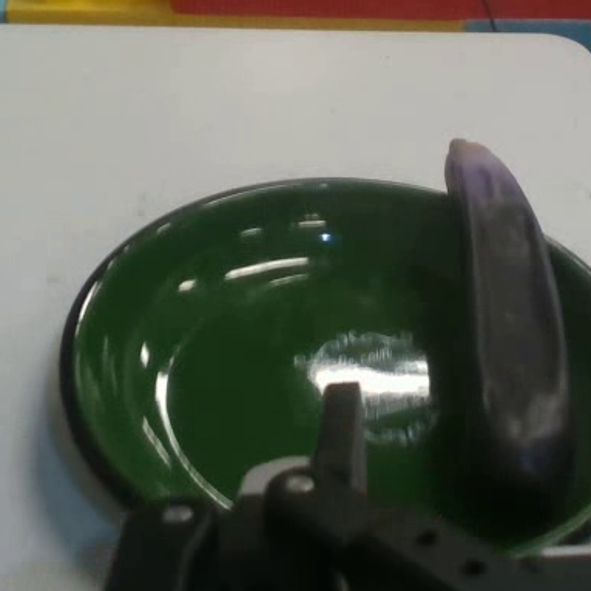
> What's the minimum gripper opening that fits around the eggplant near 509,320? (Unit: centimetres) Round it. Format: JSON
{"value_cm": 4}
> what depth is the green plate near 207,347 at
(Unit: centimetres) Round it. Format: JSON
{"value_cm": 38}
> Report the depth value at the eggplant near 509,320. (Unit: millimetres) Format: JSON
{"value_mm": 353}
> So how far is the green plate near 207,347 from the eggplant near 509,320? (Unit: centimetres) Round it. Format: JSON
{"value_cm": 12}
